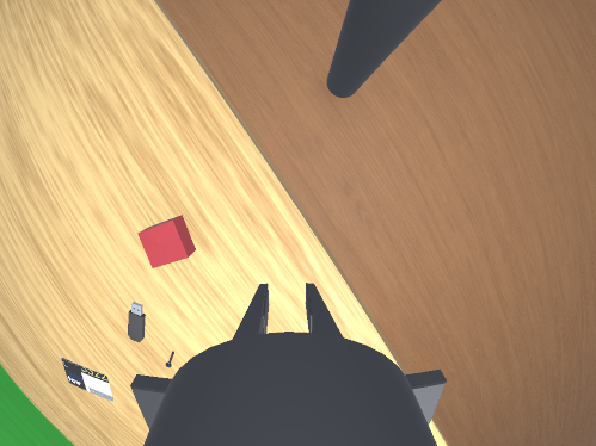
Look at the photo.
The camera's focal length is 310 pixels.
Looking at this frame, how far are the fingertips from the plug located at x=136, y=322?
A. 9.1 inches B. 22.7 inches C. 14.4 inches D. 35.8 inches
A
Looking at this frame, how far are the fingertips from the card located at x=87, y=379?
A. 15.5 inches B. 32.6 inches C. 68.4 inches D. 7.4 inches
A
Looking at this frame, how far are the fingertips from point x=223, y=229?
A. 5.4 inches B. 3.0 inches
A
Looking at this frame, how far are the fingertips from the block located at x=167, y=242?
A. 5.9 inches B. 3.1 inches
A
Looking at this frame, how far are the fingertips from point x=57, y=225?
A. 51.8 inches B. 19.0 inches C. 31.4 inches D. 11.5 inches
D
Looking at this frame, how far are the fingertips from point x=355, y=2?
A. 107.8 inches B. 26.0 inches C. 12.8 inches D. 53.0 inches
C
